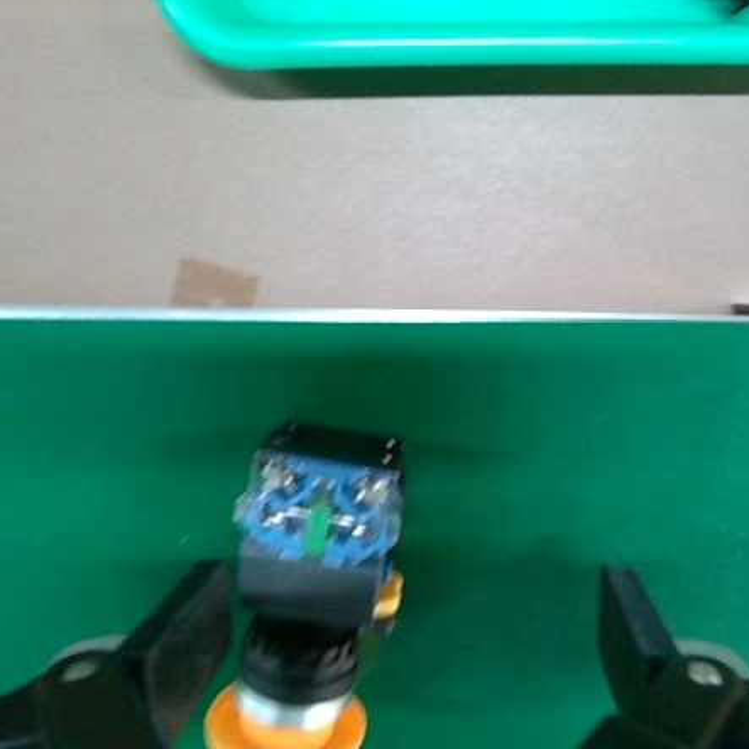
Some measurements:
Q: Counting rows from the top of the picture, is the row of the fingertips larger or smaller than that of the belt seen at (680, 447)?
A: larger
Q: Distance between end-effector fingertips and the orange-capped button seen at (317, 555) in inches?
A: 1.6
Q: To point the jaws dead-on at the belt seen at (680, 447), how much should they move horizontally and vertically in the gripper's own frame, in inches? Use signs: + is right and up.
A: 2.7, 1.2
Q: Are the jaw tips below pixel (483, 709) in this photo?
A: no
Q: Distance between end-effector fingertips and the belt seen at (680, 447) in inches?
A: 3.0
